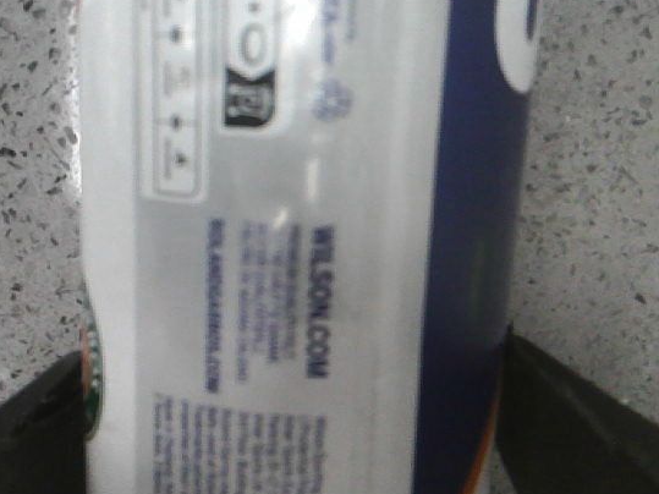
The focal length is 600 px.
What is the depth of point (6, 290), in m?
0.132
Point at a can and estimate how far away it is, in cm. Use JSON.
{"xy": [303, 110], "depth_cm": 6.4}
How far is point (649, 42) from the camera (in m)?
0.134
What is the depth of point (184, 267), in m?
0.068
